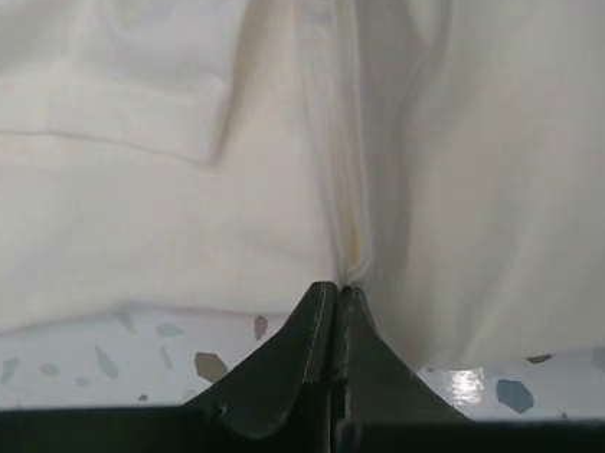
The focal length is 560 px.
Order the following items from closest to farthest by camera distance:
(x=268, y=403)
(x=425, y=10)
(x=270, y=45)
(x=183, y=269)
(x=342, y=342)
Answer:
1. (x=268, y=403)
2. (x=342, y=342)
3. (x=425, y=10)
4. (x=270, y=45)
5. (x=183, y=269)

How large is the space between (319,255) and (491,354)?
0.266 feet

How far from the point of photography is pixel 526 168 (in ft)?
0.618

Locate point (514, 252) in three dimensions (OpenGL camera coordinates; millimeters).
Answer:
(74, -9, -190)

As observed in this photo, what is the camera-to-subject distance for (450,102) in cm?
19.3

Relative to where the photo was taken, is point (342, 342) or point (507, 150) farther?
point (507, 150)

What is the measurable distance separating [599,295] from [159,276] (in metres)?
0.190

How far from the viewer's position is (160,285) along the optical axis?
27.2 cm

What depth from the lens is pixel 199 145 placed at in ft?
0.822

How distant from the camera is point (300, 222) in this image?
0.238 metres

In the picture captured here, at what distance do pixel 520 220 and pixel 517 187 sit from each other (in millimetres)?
12

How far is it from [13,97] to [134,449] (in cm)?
29.8

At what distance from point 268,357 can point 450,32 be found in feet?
0.459

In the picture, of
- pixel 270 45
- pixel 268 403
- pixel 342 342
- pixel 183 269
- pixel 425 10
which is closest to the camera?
pixel 268 403

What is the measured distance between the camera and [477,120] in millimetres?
192

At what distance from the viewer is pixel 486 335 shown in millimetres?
193

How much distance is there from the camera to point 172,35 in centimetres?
23.0

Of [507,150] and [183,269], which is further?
[183,269]

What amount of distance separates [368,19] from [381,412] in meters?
0.142

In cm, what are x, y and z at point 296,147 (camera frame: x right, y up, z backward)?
(-0.2, 3.3, -23.6)

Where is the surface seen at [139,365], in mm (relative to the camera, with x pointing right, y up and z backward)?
(-78, -67, -283)

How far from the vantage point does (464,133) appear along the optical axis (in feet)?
0.636
